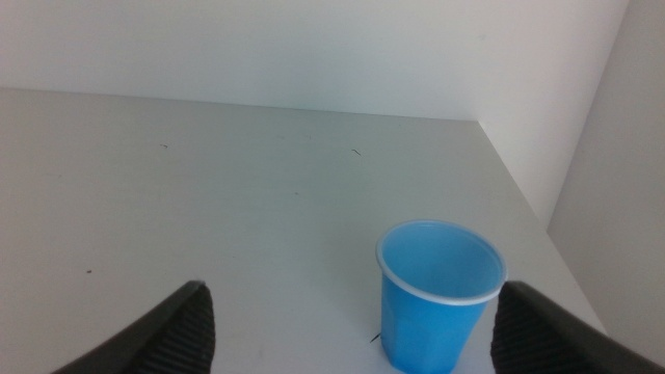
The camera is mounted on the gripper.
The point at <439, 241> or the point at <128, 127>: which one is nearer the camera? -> The point at <439, 241>.
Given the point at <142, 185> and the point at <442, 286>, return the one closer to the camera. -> The point at <442, 286>.
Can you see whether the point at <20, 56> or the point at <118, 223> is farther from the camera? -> The point at <20, 56>.
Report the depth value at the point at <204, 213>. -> 41.8 cm.
